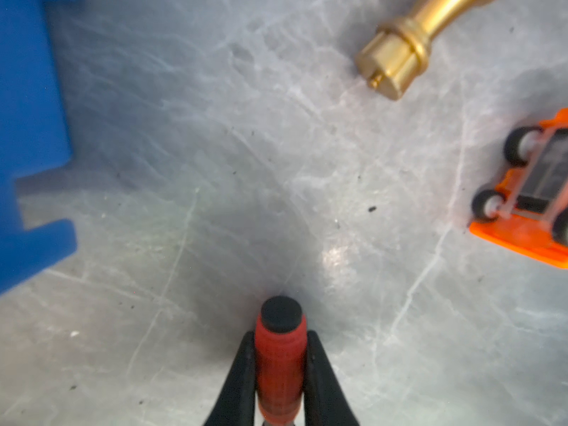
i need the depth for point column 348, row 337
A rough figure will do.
roughly 10 cm
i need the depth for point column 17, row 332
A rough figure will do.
roughly 9 cm
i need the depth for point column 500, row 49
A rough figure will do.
roughly 8 cm
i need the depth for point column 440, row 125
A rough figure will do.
roughly 8 cm
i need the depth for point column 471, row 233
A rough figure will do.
roughly 9 cm
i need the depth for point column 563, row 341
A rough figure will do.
roughly 11 cm
